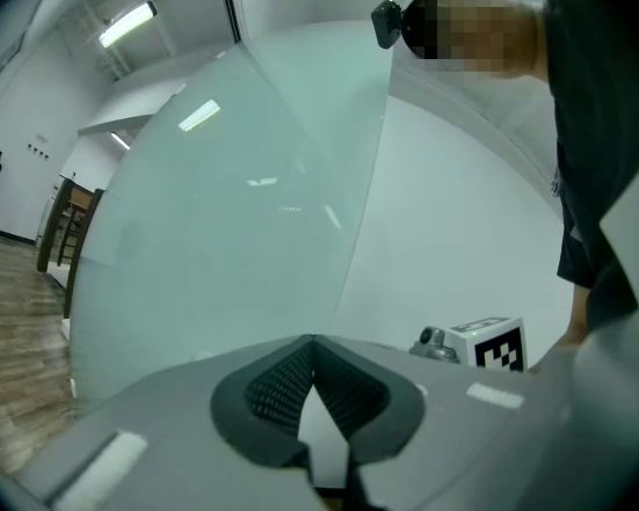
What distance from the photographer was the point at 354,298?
0.59 metres

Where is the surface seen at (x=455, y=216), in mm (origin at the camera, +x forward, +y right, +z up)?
(688, 629, 179)

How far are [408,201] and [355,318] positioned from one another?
0.52m

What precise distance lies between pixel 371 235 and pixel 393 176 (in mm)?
310

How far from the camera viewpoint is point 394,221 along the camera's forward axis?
2.133 ft

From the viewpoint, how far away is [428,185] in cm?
70.5

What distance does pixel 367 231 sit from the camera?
2.112 ft

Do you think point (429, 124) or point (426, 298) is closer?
point (426, 298)

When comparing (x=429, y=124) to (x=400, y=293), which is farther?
(x=429, y=124)

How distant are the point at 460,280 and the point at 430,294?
0.575 ft

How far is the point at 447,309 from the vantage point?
593 millimetres

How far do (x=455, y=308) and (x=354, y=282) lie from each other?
444mm

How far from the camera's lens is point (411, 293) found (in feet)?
1.96

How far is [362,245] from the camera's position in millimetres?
634

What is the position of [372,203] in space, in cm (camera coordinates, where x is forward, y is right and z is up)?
(66.7, 21.3, 20.8)

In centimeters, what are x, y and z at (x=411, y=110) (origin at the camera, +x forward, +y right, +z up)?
(85.1, 59.4, 92.3)

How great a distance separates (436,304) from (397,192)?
0.48 meters

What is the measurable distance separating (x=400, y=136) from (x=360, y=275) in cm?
77.1

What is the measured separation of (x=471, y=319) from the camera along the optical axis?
590mm

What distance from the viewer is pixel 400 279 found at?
1.984ft
